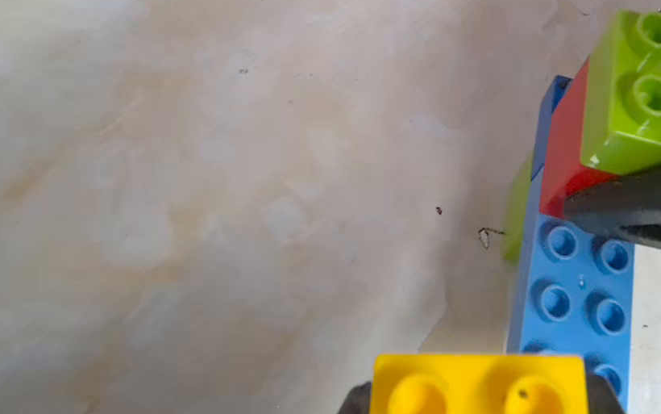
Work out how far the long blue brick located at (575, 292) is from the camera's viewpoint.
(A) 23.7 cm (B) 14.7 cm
(B) 14.7 cm
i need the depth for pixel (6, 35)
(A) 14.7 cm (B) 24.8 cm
(B) 24.8 cm
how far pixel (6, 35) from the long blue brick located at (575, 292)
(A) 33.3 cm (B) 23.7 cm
(B) 23.7 cm
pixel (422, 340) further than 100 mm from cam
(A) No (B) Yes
(B) Yes
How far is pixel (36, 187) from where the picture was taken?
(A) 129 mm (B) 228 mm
(B) 228 mm
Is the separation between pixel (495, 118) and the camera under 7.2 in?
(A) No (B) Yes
(A) No
